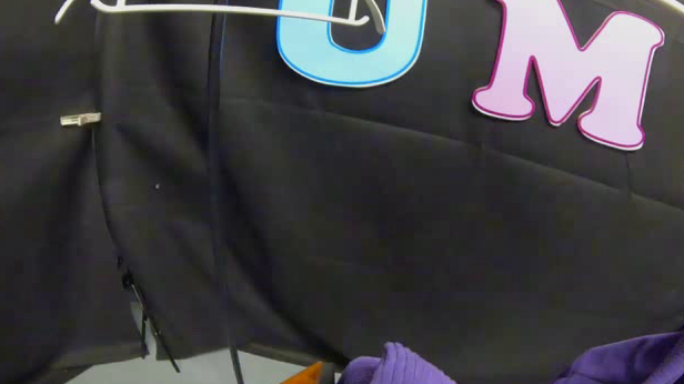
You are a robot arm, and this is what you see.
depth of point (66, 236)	29.1 in
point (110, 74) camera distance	28.1 in
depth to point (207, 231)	33.8 in
